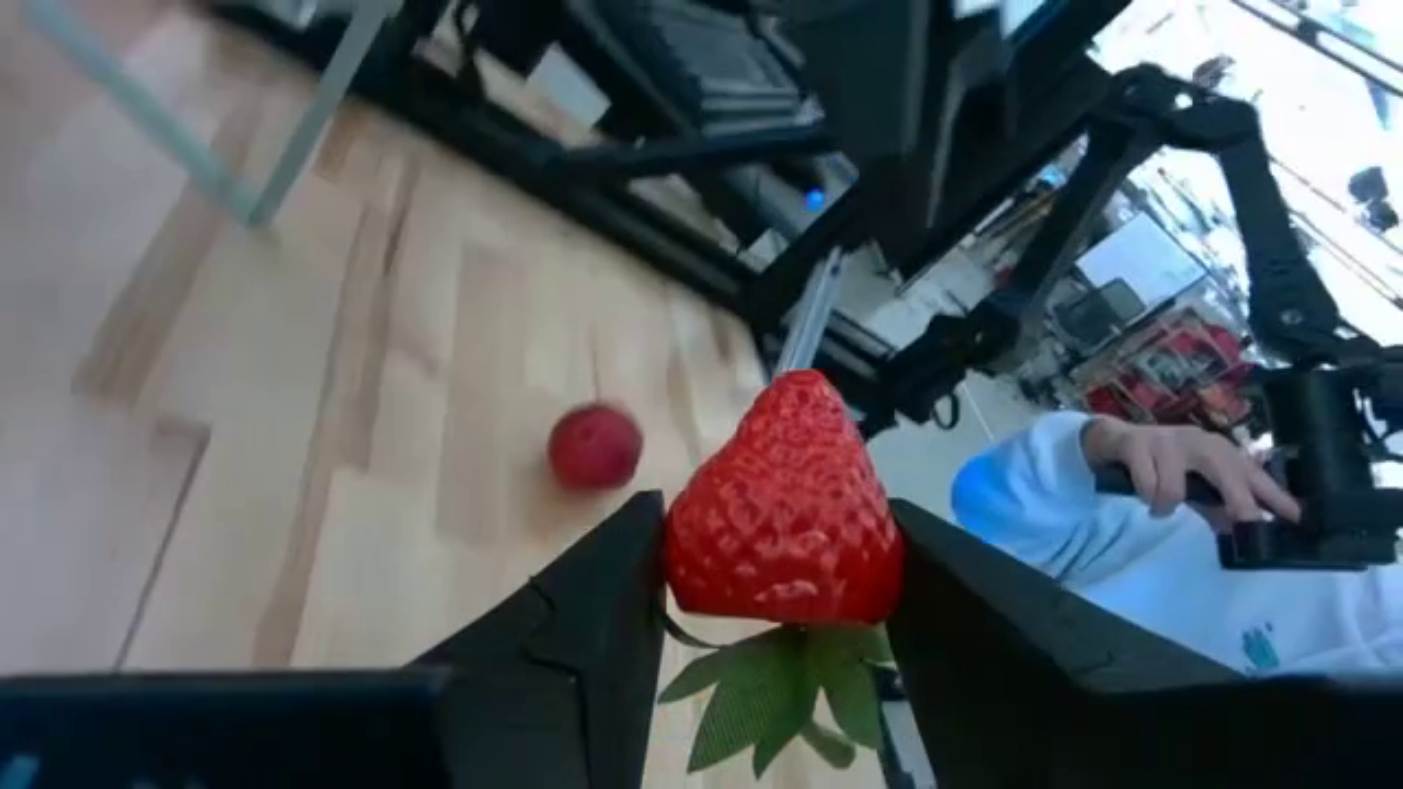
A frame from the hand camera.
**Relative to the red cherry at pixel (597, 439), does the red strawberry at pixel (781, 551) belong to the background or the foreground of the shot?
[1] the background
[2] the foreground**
[2]

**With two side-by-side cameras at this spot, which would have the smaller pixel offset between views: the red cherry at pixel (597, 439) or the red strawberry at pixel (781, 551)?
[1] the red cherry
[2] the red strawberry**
[1]

